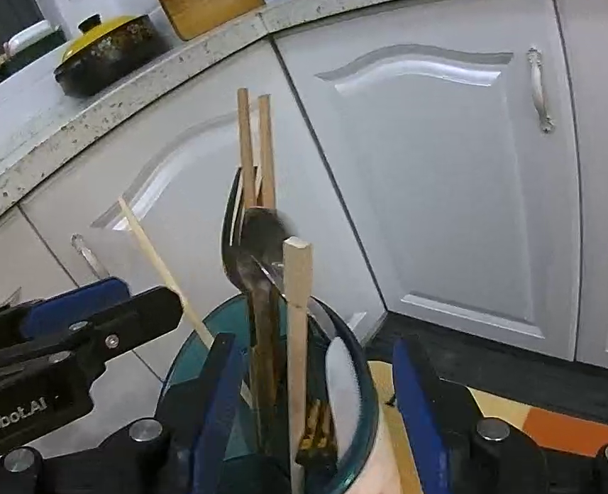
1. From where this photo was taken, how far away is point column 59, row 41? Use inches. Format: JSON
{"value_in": 35.0}
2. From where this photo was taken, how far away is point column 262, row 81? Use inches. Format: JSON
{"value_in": 26.2}
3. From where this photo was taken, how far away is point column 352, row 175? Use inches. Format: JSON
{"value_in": 30.5}
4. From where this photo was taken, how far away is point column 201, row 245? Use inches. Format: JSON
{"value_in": 25.3}
